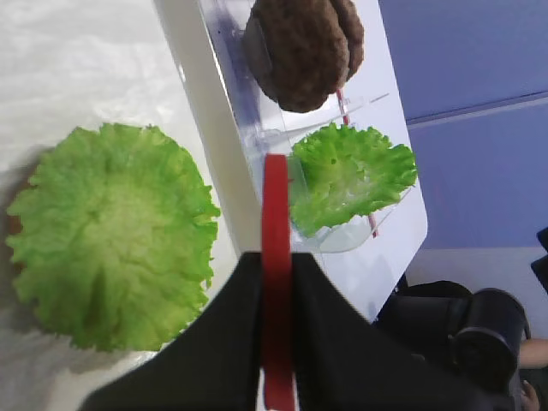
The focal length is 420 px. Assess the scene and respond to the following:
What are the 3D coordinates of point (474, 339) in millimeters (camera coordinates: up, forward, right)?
(-157, 432, 204)

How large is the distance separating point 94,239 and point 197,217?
64 millimetres

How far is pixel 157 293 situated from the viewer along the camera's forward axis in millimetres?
218

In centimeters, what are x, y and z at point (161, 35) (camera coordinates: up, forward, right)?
(9.5, 26.7, -7.2)

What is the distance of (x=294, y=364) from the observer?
104 mm

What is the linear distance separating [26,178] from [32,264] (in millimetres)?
45

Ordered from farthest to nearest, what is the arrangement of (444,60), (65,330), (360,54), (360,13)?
(444,60)
(360,13)
(360,54)
(65,330)

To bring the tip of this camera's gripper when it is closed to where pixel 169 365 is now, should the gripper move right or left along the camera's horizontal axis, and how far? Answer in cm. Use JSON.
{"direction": "left", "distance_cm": 1.7}

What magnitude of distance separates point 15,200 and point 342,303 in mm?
147

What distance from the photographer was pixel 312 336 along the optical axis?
7.6cm

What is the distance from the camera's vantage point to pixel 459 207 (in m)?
1.089

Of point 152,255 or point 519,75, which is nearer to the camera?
point 152,255

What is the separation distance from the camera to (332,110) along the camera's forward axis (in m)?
0.446

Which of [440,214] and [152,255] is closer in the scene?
[152,255]

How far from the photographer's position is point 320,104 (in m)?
0.300

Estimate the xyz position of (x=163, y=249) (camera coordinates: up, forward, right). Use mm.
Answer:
(-34, 225, -60)

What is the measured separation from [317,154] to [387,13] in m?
0.823

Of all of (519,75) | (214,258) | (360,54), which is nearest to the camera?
(214,258)

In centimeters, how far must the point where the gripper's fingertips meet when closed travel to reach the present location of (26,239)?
11.2

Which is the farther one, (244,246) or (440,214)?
(440,214)

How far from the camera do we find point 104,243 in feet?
0.654

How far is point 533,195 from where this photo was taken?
981 millimetres

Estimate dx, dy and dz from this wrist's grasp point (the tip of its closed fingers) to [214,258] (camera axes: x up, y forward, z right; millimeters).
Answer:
(-21, 160, -42)

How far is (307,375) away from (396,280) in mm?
482

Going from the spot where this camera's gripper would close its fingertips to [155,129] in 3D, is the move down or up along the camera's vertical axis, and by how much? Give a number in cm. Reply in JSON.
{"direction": "up", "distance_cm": 5.9}

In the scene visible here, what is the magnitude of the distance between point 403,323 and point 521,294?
2.537 feet

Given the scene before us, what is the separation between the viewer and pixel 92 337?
18.5cm
